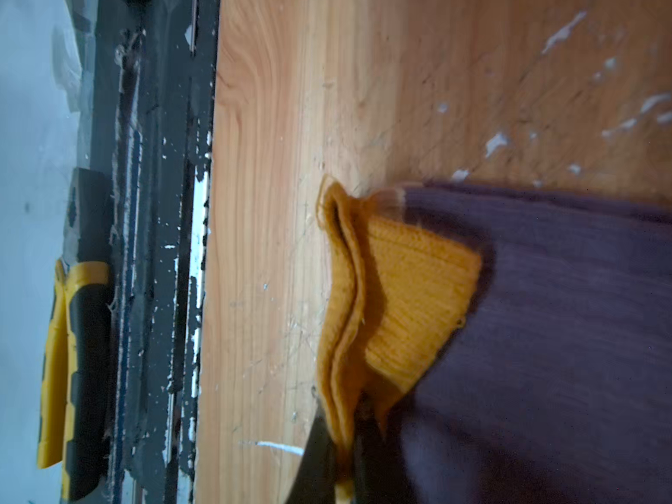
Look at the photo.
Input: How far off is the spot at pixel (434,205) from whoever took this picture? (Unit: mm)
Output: 93 millimetres
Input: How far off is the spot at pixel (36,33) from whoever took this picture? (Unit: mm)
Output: 250 millimetres
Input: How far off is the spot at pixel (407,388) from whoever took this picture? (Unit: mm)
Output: 90 millimetres
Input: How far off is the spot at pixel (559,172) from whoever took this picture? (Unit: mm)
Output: 78 millimetres
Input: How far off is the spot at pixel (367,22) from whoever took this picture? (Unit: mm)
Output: 107 millimetres
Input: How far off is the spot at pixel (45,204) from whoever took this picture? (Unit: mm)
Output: 232 millimetres
